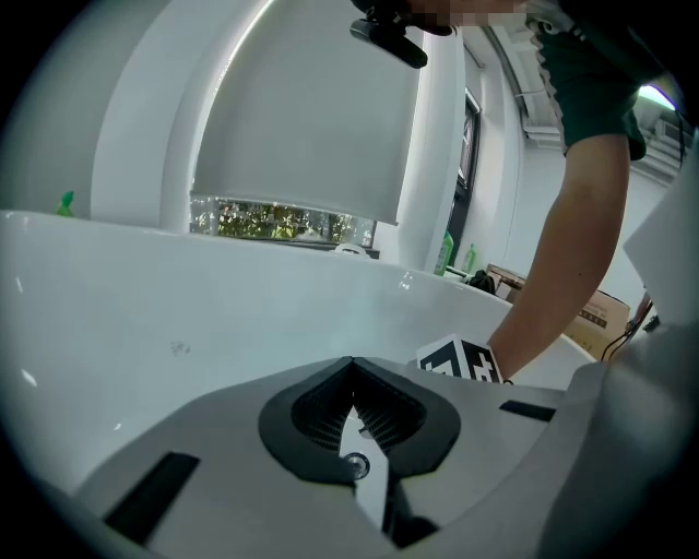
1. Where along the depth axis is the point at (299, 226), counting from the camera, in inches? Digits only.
29.7
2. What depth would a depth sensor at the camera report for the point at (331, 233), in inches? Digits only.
33.4
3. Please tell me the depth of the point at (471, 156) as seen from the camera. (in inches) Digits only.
38.3
